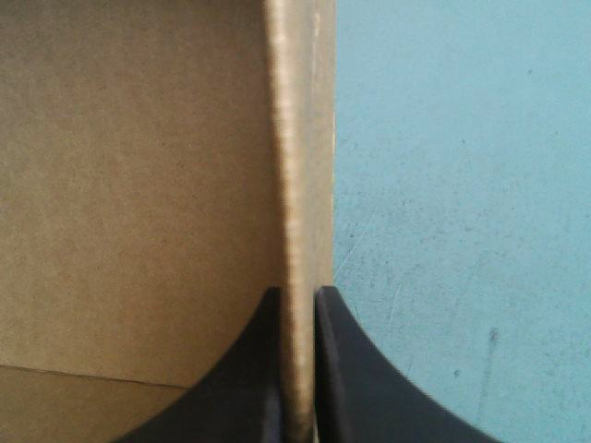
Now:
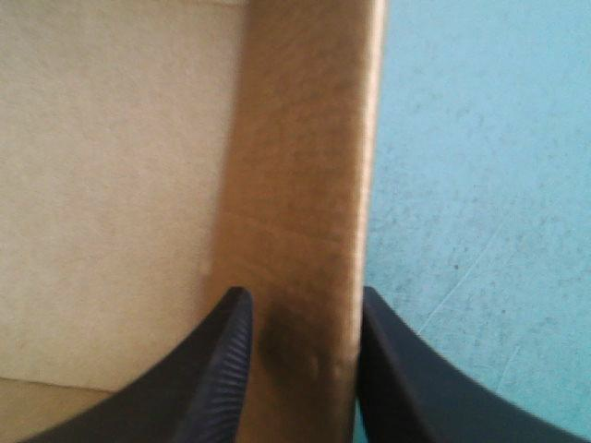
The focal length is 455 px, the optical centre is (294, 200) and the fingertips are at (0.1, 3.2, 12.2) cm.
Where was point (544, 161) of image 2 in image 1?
[399, 167]
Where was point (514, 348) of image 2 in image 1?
[398, 286]
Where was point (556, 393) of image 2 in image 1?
[432, 316]
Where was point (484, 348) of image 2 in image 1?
[377, 288]
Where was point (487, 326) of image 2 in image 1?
[377, 273]
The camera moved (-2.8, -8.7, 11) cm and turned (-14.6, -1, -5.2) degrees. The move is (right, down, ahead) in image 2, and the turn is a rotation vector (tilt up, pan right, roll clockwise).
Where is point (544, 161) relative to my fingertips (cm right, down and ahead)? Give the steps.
Same point in image 1: (399, 167)
Lens distortion: small
With the camera's turn undone = (399, 167) rotated by (14.6, 1, 5.2) degrees = (421, 56)
Shift in x = 421 - 544 = -123 px
Pixels from centre = 421 - 294 = 127 px
Depth = (focal length * move right - pixels from centre * move ahead) / shift = (455 * (-2.8) - 127 * 11) / (-123) = (-1274 - 1397) / (-123) = -2671 / (-123) = 21.7 cm
Right of the camera = (x - centre x) * depth / focal length = (544 - 294) * 21.7 / 455 = 11.9 cm
Down from the camera = (y - centre y) * depth / focal length = (161 - 200) * 21.7 / 455 = -1.9 cm
Offset = (right, down, depth) - fingertips = (11.9, -1.9, 21.7) - (0.1, 3.2, 12.2) = (11.8, -5.1, 9.5) cm
Between the fingers? no
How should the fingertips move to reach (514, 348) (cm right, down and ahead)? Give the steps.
Same point in image 1: (398, 286)
Lens distortion: small
With the camera's turn undone = (398, 286) rotated by (14.6, 1, 5.2) degrees = (402, 179)
Shift in y = 179 - 348 = -169 px
Pixels from centre = 179 - 200 = -21 px
Depth = (focal length * move down - pixels from centre * move ahead) / shift = (455 * (-8.7) - (-21) * 11) / (-169) = (-3958.5 - (-231)) / (-169) = -3727.5 / (-169) = 22.1 cm
Right of the camera = (x - centre x) * depth / focal length = (514 - 294) * 22.1 / 455 = 10.7 cm
Down from the camera = (y - centre y) * depth / focal length = (348 - 200) * 22.1 / 455 = 7.2 cm
Offset = (right, down, depth) - fingertips = (10.7, 7.2, 22.1) - (0.1, 3.2, 12.2) = (10.6, 4.0, 9.9) cm
Between the fingers? no
